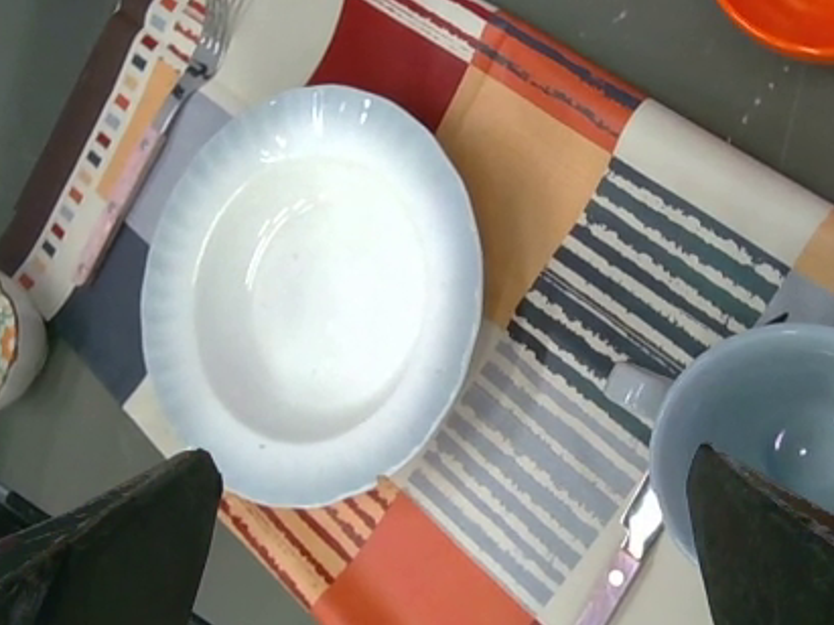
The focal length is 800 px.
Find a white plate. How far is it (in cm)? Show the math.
Location: (313, 281)
Edges: (258, 499), (366, 93)
Apparent span = sqrt((366 - 258)^2 + (499 - 93)^2) = 420 px
Physical span ≈ 20.4 cm
Distance from the camera = focal length * physical span / apparent span = 800 * 20.4 / 420 = 38.9 cm
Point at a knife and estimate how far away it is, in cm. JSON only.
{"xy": [642, 520], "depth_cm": 34.6}
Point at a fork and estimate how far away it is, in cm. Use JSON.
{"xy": [203, 59], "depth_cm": 48.0}
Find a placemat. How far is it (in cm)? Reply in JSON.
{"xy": [642, 242], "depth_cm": 35.2}
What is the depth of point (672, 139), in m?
0.34
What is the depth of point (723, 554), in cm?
13.1
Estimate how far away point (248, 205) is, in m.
0.43
